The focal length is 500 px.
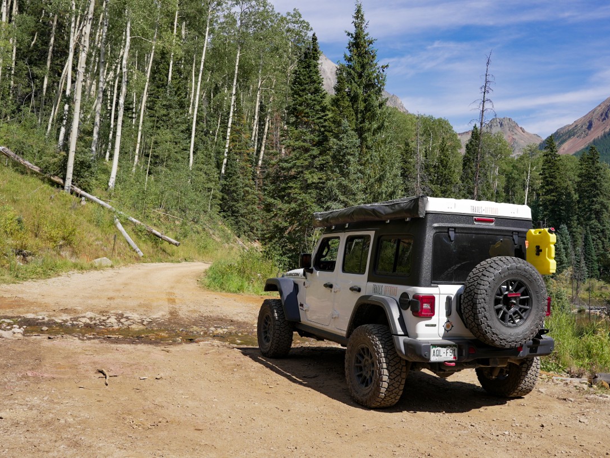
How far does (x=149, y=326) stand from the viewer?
10423mm

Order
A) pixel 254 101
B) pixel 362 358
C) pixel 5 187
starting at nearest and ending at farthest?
pixel 362 358
pixel 5 187
pixel 254 101

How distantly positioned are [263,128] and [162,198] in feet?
90.5

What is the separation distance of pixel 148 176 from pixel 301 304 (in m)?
34.1

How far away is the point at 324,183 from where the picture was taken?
69.9 ft

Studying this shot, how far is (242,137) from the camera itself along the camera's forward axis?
4865 cm

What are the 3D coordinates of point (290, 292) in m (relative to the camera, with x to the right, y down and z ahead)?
(-0.24, 1.01, 7.91)

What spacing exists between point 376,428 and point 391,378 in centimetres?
59

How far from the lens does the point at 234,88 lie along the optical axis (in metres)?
42.5

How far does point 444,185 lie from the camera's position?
64812 mm

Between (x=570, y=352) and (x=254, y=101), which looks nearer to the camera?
(x=570, y=352)

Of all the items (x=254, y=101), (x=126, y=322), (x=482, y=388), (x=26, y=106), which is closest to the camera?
(x=482, y=388)

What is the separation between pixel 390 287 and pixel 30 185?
72.4 feet

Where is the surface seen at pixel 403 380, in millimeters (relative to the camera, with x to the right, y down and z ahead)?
(1085, 1659, 5480)

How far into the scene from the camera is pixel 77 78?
2424 cm

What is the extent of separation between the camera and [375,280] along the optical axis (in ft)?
19.9

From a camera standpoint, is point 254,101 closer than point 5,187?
No

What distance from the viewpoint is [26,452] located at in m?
3.75

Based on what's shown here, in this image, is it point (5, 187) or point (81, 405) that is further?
point (5, 187)

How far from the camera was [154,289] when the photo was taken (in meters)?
15.6

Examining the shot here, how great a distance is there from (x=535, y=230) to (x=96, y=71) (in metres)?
42.8

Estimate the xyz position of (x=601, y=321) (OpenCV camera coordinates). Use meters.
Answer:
(5.99, 1.87, 10.14)

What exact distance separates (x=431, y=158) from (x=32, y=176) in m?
63.4
